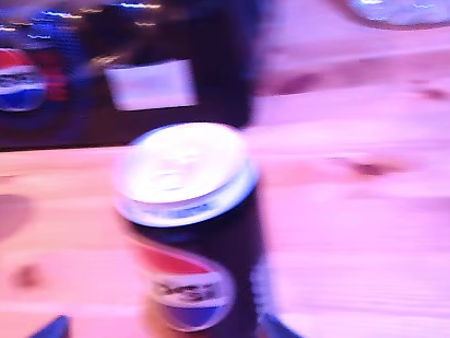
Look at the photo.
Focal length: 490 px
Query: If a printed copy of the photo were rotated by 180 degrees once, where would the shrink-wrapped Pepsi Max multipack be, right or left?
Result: right
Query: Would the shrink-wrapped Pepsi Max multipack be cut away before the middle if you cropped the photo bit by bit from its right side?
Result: no
